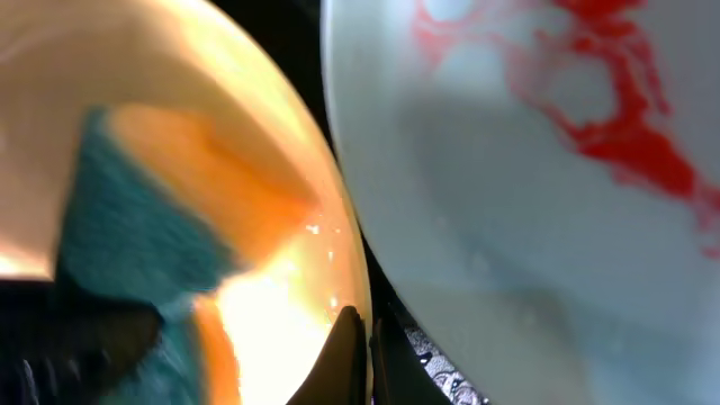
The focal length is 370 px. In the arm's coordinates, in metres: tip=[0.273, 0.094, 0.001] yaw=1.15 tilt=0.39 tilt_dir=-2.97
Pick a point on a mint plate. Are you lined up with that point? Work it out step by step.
Mint plate: at (540, 225)
Where the gripper would land: (358, 330)
Error right in the picture ≈ 0.042 m
Error up in the picture ≈ 0.031 m
Picture right, in the arm's axes = (cos(yaw), sin(yaw)) = (cos(1.15), sin(1.15)) = (0.408, 0.913)
Picture up, in the arm's axes = (-sin(yaw), cos(yaw)) = (-0.913, 0.408)
Move = error right × picture right + error up × picture up = 0.042 × (0.408, 0.913) + 0.031 × (-0.913, 0.408) = (-0.011, 0.051) m
New position = tip + move = (0.273, 0.094) + (-0.011, 0.051) = (0.262, 0.145) m
Length of the move = √((-0.011)² + 0.051²) = 0.052 m
Lined up (within 0.02 m)? 0.052 ≥ 0.02, so no
